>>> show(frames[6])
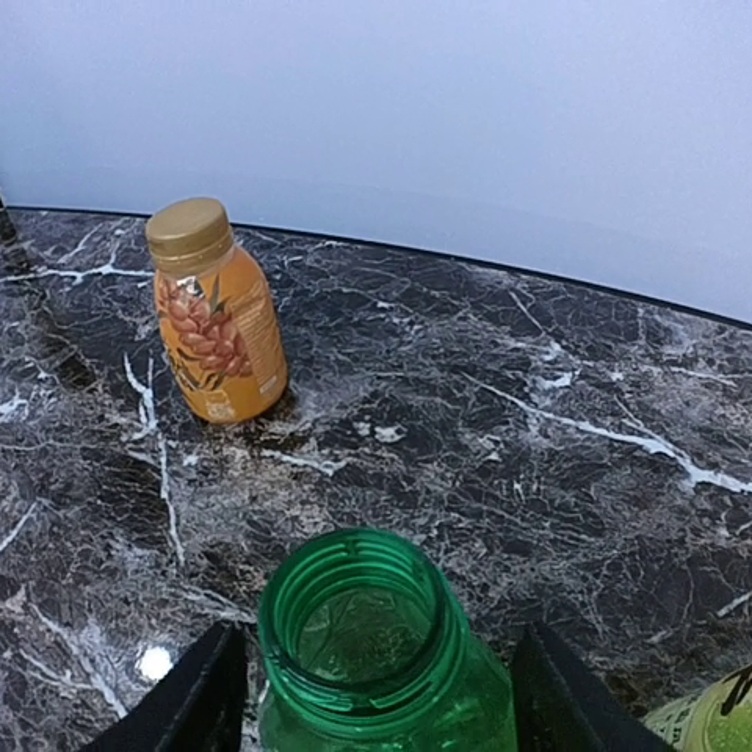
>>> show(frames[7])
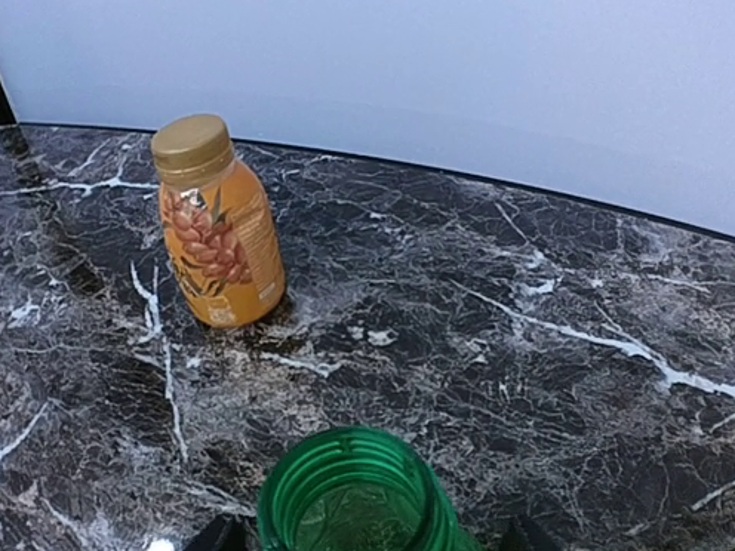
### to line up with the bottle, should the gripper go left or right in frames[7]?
left

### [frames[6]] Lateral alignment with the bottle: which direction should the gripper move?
left

